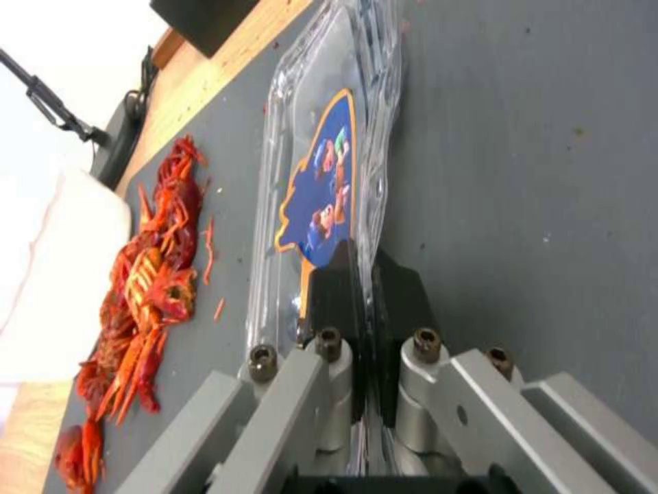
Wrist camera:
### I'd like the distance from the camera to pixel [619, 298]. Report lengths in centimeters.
10.5 centimeters

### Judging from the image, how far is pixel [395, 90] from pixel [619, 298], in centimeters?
10.8 centimeters

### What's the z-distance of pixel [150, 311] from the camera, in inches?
11.8 inches

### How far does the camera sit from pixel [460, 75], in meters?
0.169 meters

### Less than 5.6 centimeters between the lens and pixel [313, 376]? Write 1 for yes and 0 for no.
0

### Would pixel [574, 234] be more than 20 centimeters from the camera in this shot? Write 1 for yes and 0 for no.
0

